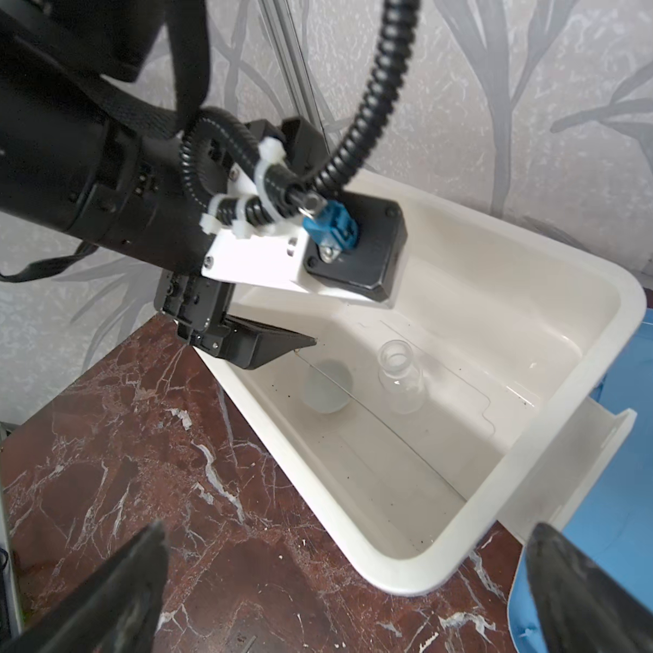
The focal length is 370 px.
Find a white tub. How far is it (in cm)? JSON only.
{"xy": [517, 316], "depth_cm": 32.4}
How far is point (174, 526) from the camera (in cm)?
40.4
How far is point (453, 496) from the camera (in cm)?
34.4
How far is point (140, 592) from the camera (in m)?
0.081
